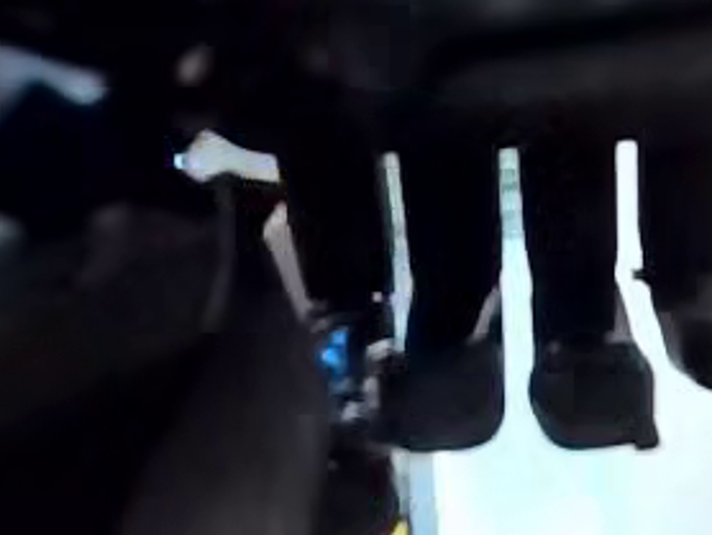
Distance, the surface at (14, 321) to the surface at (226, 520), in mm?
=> 30 mm.
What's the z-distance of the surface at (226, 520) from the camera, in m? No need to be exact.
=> 0.08 m.
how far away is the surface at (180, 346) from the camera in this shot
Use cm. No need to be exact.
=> 7 cm.
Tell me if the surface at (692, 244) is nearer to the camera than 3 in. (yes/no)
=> No.
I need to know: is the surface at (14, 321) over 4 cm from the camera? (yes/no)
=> Yes.
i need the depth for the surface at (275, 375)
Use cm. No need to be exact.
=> 8 cm.
